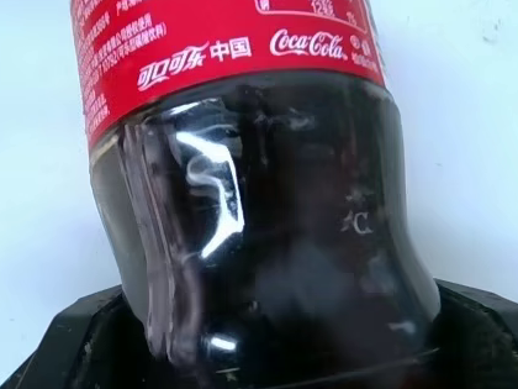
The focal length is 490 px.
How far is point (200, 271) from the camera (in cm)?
7.1
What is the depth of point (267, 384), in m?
0.069
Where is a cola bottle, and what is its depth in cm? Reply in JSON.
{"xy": [242, 117], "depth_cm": 7.0}
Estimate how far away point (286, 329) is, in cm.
6.8
